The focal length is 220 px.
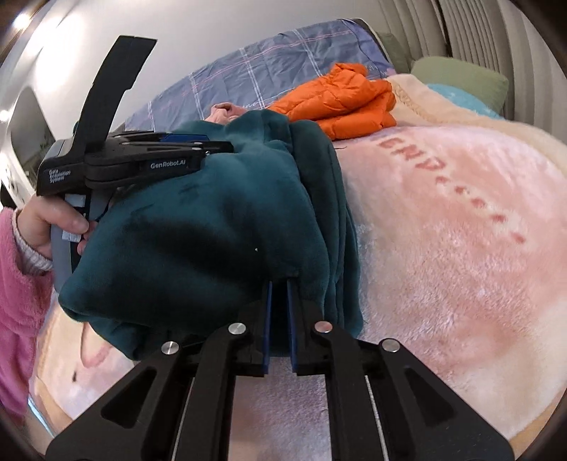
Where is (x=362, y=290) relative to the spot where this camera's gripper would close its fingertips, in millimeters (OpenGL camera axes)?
(52, -2, -3)

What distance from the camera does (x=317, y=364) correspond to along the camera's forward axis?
0.211 feet

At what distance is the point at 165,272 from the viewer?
0.103 meters

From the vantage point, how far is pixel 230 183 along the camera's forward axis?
121mm

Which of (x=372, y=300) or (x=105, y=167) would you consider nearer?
(x=105, y=167)

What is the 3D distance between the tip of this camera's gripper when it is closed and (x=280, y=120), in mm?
166

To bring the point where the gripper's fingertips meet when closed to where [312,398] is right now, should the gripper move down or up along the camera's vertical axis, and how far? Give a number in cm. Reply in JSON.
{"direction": "down", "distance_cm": 5.7}

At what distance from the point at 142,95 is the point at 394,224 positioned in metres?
1.508

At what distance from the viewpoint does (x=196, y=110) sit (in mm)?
935

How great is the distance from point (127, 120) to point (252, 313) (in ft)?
4.896

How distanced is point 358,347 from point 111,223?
0.139 meters

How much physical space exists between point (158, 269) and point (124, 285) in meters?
0.023

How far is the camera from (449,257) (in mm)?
115

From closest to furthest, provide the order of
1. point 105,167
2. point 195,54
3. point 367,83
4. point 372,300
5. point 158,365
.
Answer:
point 158,365, point 105,167, point 372,300, point 367,83, point 195,54

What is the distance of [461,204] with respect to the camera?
0.132m

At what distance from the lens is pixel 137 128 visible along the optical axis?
983 millimetres

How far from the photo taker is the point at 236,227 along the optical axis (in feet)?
0.375

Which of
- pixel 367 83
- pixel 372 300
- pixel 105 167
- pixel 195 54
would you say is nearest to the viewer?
pixel 105 167

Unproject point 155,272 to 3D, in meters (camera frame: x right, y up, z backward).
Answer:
(-0.067, -0.022, -0.101)

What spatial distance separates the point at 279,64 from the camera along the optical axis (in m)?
0.834

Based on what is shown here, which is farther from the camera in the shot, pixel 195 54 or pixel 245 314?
pixel 195 54

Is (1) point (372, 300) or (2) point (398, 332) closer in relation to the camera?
(2) point (398, 332)

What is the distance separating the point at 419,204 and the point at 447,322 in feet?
0.335

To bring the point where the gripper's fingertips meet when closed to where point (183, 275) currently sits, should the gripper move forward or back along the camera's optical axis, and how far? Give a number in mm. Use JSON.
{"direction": "back", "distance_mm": 23}

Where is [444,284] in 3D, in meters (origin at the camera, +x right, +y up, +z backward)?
(0.102, -0.033, -0.106)

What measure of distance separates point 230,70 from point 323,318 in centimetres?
119.2

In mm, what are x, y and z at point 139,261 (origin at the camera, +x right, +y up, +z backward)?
(-76, -16, -99)
